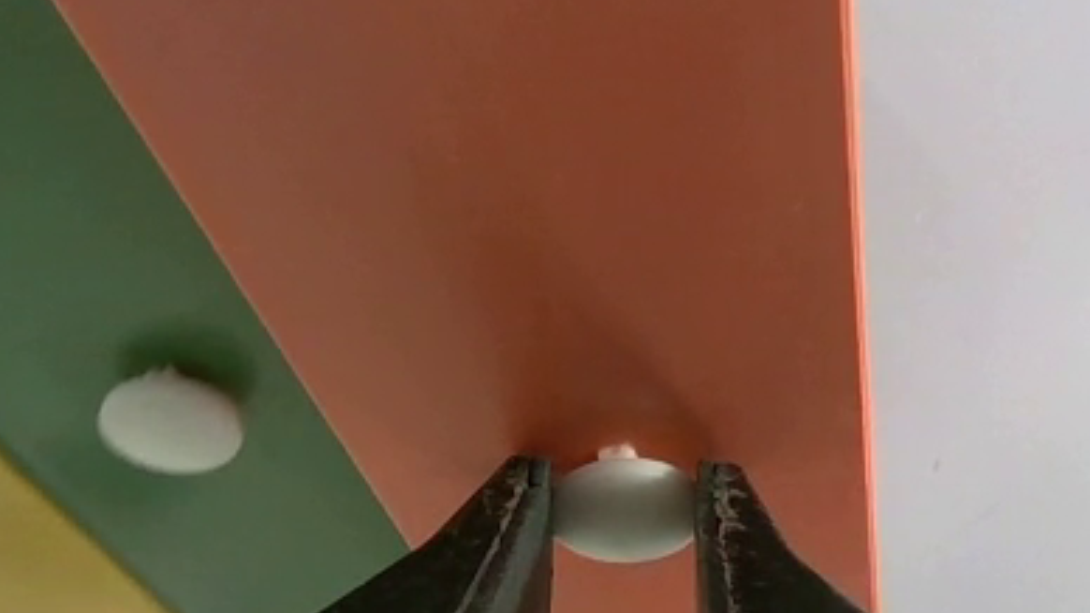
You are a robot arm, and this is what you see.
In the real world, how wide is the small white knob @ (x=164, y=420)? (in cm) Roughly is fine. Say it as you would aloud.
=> two centimetres
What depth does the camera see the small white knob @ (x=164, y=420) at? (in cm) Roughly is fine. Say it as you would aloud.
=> seventeen centimetres
